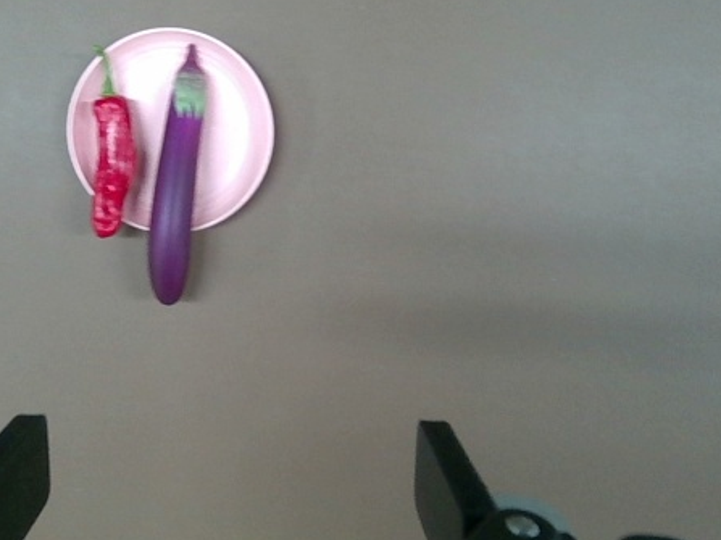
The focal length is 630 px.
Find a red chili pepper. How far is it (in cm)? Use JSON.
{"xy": [115, 170], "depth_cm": 58.8}
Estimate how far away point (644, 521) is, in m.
0.669
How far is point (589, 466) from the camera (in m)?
0.664
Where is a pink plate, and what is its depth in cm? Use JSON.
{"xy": [237, 142], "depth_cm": 62.5}
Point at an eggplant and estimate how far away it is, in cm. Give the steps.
Location: (179, 150)
Edge pixels: (163, 303), (190, 44)
Apparent size = √((190 - 163)² + (303 - 44)²) = 260 px
Real size ≈ 25.3 cm
Distance = focal length × real size / apparent size = 630 × 25.3 / 260 = 61.3 cm
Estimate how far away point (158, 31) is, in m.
0.597
